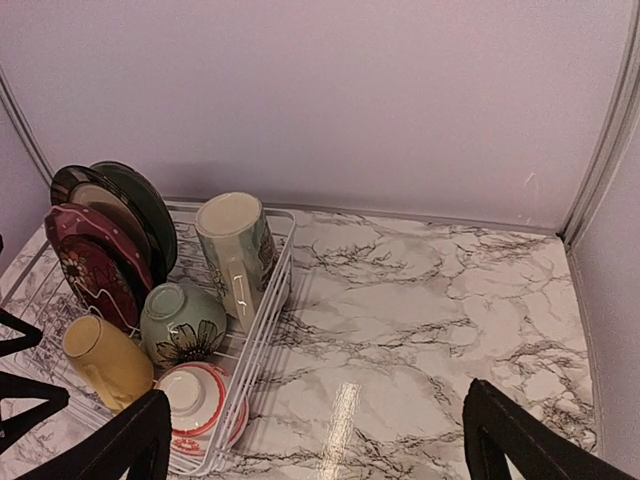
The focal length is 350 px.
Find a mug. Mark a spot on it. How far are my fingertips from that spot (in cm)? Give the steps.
Where the fingertips would meet: pixel (315, 412), depth ≈ 9.4 cm
Mug: pixel (232, 227), depth ≈ 33.7 cm
Forward = object depth - fingertip depth = 33.7 - 9.4 = 24.3 cm
Right of the fingertips ≈ -8.0 cm
Down from the fingertips ≈ -6.2 cm
Total distance = √(forward² + right² + down²) = √(24.3² + (-8.0)² + (-6.2)²) = 26.3 cm
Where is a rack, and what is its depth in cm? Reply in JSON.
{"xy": [52, 307], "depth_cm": 49.1}
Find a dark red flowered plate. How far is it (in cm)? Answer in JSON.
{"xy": [76, 219], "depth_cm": 37.4}
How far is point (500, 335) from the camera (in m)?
0.382
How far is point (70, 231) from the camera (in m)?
0.398
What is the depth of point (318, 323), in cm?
43.2
